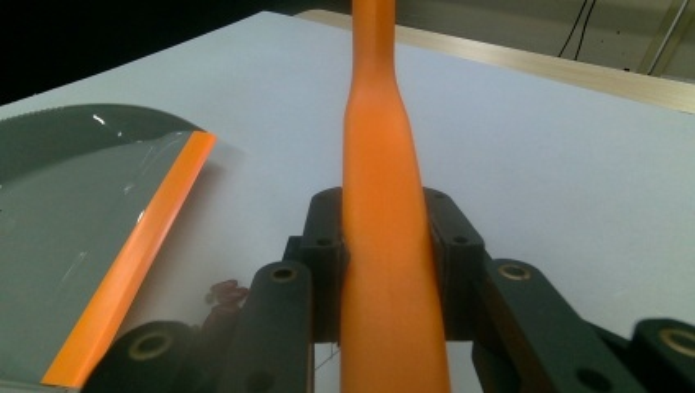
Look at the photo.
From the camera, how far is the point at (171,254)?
215 mm.
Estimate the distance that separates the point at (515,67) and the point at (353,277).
394 mm.
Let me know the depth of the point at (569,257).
189 mm.
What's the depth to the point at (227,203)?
244 mm.
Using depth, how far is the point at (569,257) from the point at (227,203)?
210 mm.
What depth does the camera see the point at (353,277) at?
80 mm.
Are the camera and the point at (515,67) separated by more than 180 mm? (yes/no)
Yes.
